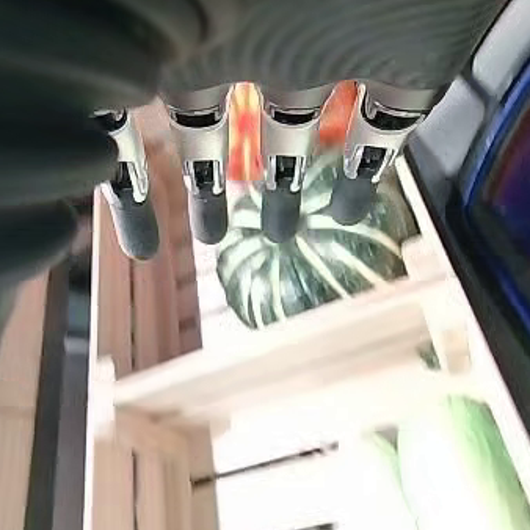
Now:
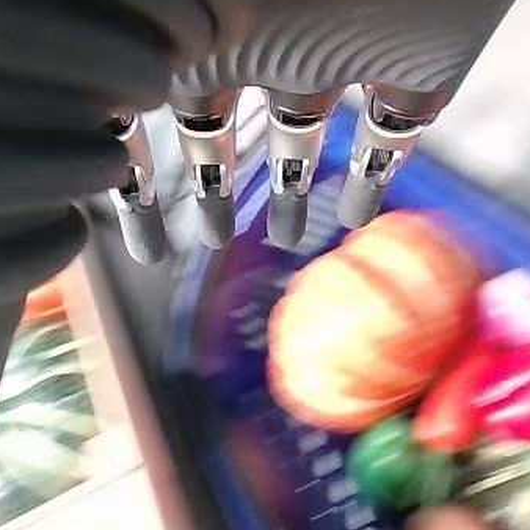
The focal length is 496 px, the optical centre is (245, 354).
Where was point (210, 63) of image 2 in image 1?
on the gripper
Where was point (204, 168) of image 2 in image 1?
on the gripper
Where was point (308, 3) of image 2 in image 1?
on the gripper
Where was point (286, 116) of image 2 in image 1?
on the gripper
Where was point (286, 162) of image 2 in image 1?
moved
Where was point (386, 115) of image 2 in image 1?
on the gripper
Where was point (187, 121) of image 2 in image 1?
on the gripper
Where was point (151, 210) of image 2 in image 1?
on the gripper
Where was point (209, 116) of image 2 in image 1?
on the gripper
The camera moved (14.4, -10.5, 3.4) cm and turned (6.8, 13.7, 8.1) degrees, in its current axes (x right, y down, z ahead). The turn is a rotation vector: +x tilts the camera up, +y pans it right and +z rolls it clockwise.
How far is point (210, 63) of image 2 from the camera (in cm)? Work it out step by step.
In image 1: it moves with the camera, so can't triangulate
Depth by eye ≈ 7.6 cm
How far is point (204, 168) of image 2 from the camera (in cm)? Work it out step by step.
In image 1: it moves with the camera, so can't triangulate
Depth by eye ≈ 14.1 cm
